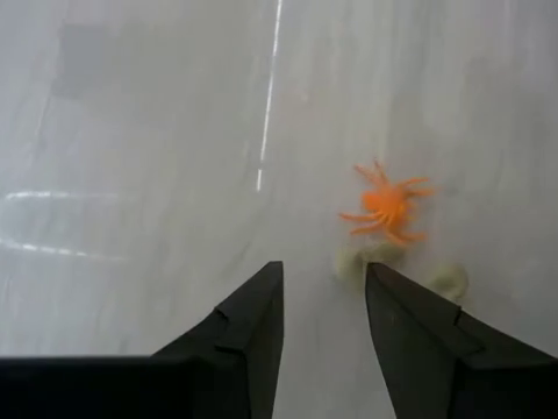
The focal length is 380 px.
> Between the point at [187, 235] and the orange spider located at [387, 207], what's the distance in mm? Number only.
79
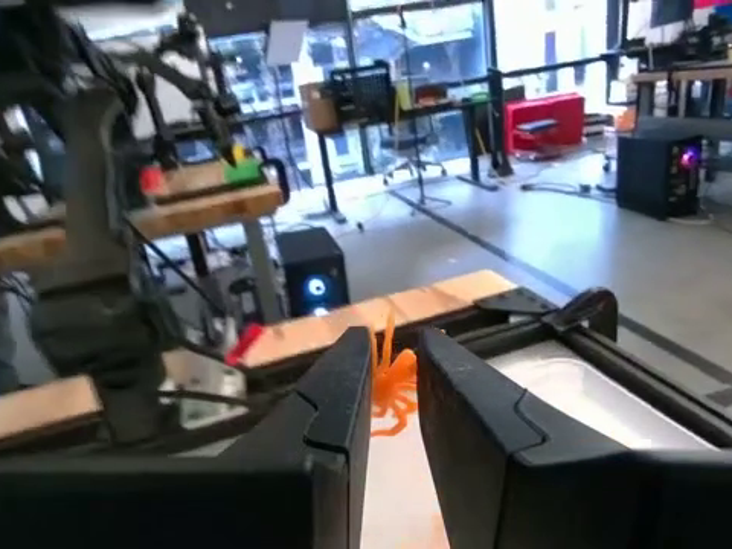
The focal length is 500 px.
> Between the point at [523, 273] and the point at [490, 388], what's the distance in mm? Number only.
2673
